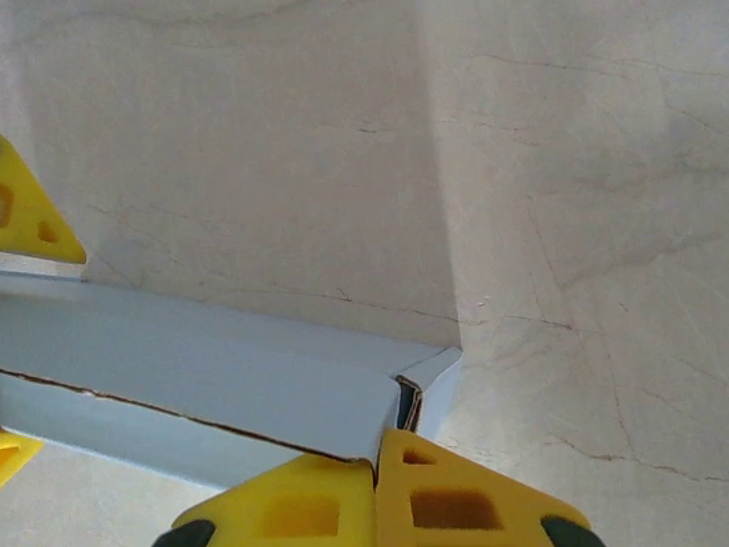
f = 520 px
- In this picture, how far from the camera is point 11,81? (Unit: m)
- 0.300 m.
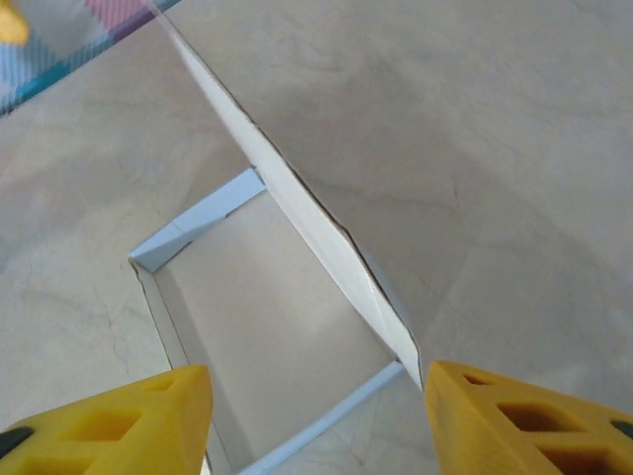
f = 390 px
- In this picture, how far from the camera is point 177,160? (Unit: m)
- 0.408 m.
